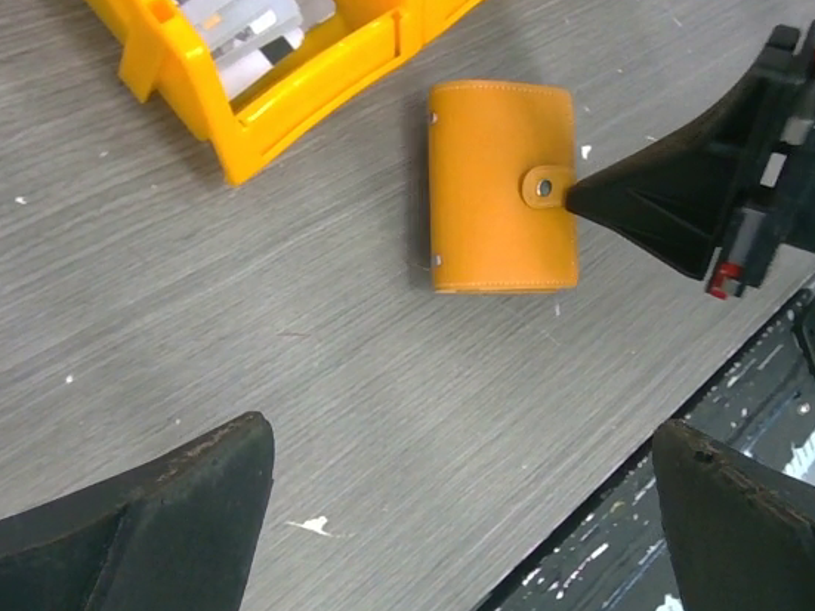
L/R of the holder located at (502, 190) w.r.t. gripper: right
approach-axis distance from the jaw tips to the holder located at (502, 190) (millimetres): 183
